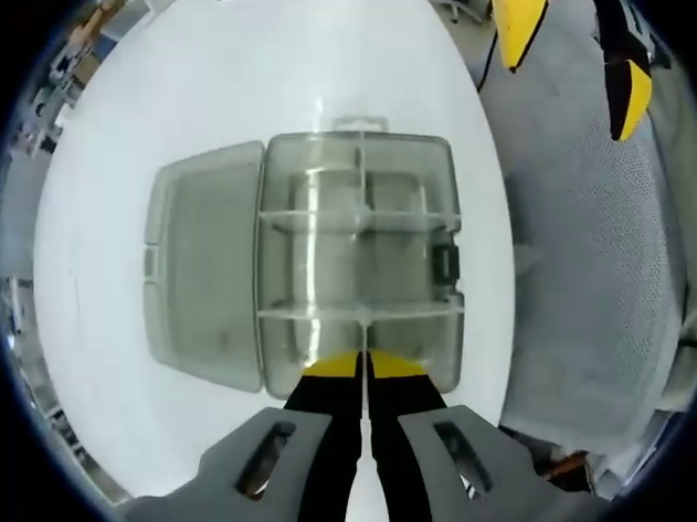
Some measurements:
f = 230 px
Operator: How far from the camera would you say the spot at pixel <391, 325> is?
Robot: 166 mm
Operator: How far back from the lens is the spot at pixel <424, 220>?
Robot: 132 mm
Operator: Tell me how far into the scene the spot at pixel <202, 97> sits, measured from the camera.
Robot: 180 mm
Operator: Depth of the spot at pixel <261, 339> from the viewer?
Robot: 123 mm
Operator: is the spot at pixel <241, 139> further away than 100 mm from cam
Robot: Yes
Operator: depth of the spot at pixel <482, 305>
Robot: 169 mm
